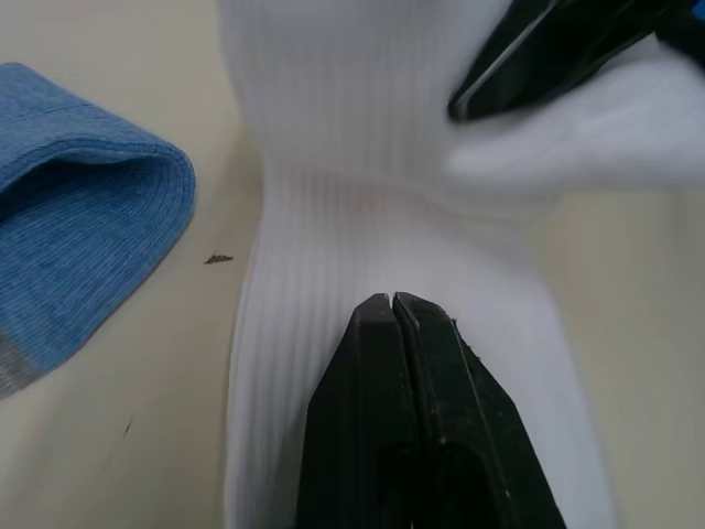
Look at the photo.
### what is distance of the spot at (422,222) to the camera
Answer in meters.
The spot at (422,222) sits about 0.112 meters away.

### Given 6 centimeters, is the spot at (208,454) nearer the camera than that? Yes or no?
No

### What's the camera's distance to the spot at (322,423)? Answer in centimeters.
The depth is 6.2 centimeters.

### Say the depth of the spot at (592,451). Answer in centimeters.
9.4 centimeters, roughly.

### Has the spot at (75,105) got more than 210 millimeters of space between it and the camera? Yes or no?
No

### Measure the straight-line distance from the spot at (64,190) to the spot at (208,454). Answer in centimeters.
That's roughly 7.6 centimeters.

